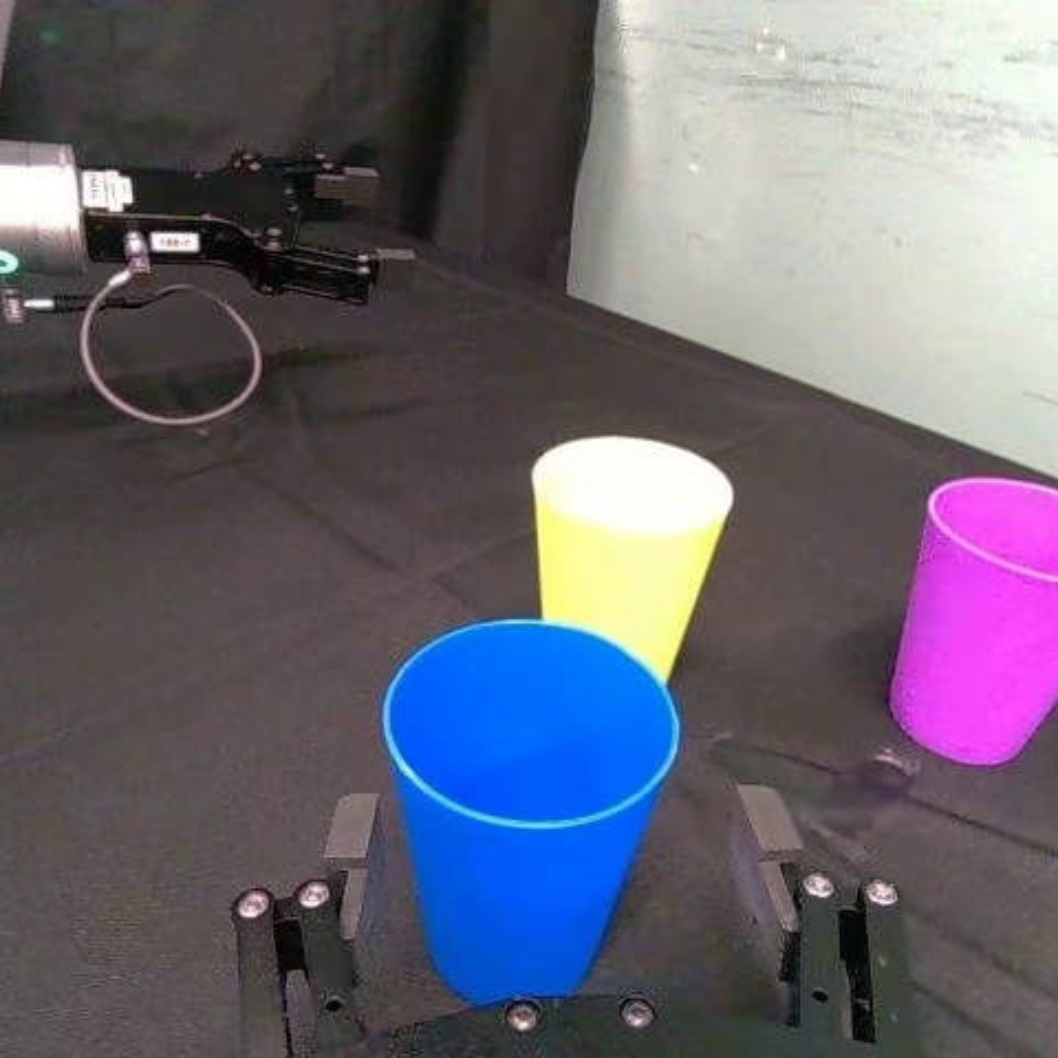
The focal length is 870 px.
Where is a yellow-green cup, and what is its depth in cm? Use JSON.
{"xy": [633, 508], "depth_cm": 30.7}
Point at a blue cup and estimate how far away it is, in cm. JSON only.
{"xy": [530, 732], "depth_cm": 22.9}
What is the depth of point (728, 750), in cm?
29.2
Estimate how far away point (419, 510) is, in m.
0.417
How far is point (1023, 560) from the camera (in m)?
0.302
